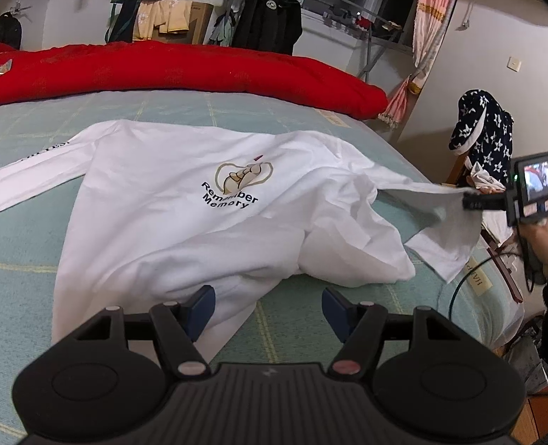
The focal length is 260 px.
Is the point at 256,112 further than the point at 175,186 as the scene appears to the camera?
Yes

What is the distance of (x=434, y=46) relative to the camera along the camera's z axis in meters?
1.289

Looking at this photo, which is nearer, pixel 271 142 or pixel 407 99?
pixel 271 142

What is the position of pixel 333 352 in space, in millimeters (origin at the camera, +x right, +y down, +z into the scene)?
(49, 106, 190)

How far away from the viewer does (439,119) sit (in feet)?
4.657

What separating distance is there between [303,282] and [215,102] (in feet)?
1.682

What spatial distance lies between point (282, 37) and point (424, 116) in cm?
119.1

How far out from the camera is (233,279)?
0.173 m

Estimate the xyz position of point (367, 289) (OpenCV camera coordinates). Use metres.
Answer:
(0.098, 0.069, 0.255)

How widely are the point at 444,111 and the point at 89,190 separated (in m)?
1.899

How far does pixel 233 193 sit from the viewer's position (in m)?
0.296

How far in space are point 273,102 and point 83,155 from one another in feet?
1.846

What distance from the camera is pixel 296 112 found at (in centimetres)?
68.6

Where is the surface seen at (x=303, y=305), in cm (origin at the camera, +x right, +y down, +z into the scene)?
(2.6, 7.2, 21.9)

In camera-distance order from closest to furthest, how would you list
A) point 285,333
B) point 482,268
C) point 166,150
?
1. point 285,333
2. point 166,150
3. point 482,268

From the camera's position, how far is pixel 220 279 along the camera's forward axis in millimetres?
165

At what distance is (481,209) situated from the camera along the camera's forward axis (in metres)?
0.302

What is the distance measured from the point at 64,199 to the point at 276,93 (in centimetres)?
66.5

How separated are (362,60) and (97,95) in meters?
2.438

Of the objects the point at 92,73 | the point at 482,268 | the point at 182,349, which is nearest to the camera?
the point at 182,349

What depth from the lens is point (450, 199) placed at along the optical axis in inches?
13.56

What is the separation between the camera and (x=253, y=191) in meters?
0.300

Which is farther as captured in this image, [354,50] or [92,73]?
[354,50]
